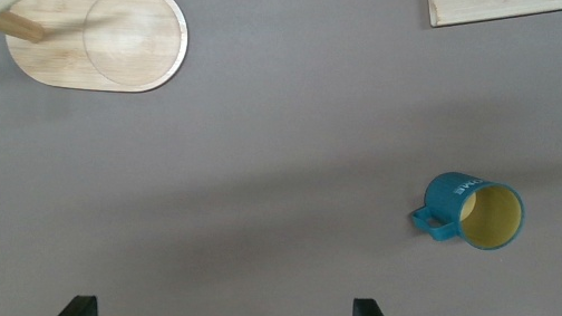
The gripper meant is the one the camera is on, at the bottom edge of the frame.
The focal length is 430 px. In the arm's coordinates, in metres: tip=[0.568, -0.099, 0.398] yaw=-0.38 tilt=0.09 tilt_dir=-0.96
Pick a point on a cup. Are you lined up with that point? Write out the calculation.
Cup: at (463, 193)
Where the gripper would land: (224, 149)
Offset right in the picture ≈ 0.283 m
Offset up in the picture ≈ -0.050 m
Picture right, in the arm's axes = (cos(yaw), sin(yaw)) = (cos(-0.38), sin(-0.38)) = (0.929, -0.371)
Picture up, in the arm's axes = (-sin(yaw), cos(yaw)) = (0.371, 0.929)
Move = offset right * picture right + offset up * picture up = 0.283 * (0.929, -0.371) + (-0.050) * (0.371, 0.929) = (0.244, -0.151) m
Target = tip + move = (0.568, -0.099) + (0.244, -0.151) = (0.812, -0.250) m
Length of the move = sqrt(0.244^2 + (-0.151)^2) = 0.287 m
Lined up (within 0.02 m)? 0.287 >= 0.02, so no
